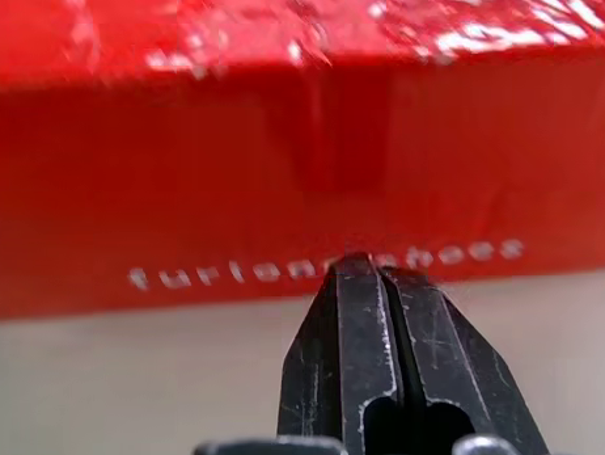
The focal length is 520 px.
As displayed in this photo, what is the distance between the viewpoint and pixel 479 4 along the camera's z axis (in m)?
0.093

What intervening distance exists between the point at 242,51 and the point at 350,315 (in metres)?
0.049

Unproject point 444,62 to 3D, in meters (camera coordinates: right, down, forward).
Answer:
(0.025, -0.028, 0.089)

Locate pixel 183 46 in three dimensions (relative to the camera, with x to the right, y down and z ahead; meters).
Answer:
(-0.020, -0.031, 0.091)

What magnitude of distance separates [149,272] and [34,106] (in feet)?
0.153

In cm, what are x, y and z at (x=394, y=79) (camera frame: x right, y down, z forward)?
(1.6, -2.6, 9.0)

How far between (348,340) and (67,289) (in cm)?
8.8

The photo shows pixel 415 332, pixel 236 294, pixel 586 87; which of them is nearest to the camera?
pixel 415 332

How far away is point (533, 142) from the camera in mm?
104

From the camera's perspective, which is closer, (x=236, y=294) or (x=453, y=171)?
(x=453, y=171)

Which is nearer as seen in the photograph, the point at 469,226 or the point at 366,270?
the point at 366,270

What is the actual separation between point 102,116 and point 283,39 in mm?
34

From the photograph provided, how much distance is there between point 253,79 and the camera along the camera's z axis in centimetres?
9.1

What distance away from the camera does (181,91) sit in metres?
0.091

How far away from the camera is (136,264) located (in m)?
0.122

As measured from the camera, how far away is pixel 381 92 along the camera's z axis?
92 mm

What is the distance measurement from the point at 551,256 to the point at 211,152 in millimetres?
96

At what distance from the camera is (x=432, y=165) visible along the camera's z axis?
102 mm

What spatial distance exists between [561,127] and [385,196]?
0.124 ft

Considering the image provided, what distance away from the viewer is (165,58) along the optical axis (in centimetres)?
8.9

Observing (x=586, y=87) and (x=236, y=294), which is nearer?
(x=586, y=87)

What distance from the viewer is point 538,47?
9.0cm

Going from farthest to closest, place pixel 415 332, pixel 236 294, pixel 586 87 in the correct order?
pixel 236 294, pixel 586 87, pixel 415 332
